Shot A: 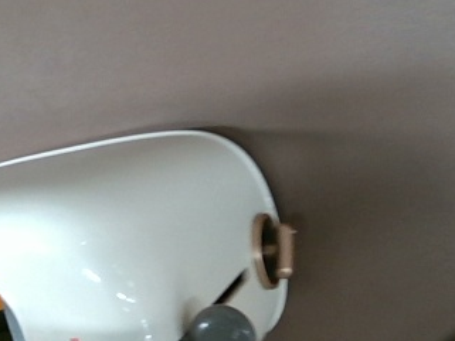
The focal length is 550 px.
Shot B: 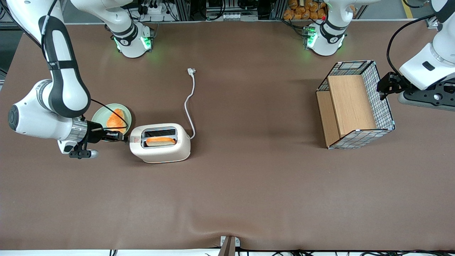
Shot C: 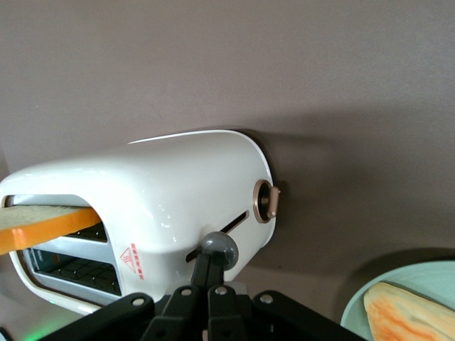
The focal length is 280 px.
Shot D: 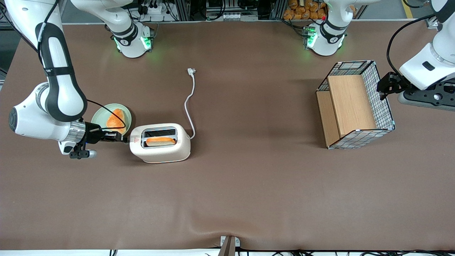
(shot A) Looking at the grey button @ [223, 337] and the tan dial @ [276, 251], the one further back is the tan dial.
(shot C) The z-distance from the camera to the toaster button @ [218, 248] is 6.2 in.
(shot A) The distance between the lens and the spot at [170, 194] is 8.9 in.
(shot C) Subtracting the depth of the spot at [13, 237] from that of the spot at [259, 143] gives 4.8 in.
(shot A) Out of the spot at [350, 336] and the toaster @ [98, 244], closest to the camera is the toaster @ [98, 244].
